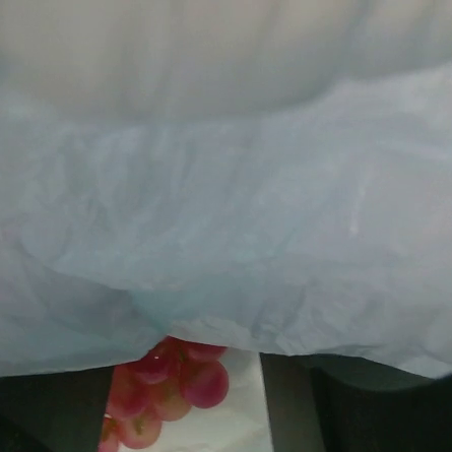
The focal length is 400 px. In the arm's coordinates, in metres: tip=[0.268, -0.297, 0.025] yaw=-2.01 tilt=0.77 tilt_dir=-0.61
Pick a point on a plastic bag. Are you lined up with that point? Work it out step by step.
Plastic bag: pixel (350, 222)
Where the gripper would land if it went straight down: (188, 298)
Gap right in the picture ≈ 0.067 m
Gap up in the picture ≈ 0.027 m
Picture right, in the arm's axes = (cos(yaw), sin(yaw)) = (cos(-2.01), sin(-2.01)) = (-0.425, -0.905)
Picture up, in the arm's axes = (-sin(yaw), cos(yaw)) = (0.905, -0.425)
Move = gap right · picture right + gap up · picture up = 0.067 · (-0.425, -0.905) + 0.027 · (0.905, -0.425) = (-0.004, -0.072) m
Goal = tip + move = (0.268, -0.297) + (-0.004, -0.072) = (0.264, -0.369) m
Distance to move = √((-0.004)² + (-0.072)²) = 0.072 m
Lined up (within 0.02 m)? 0.072 ≥ 0.02, so no
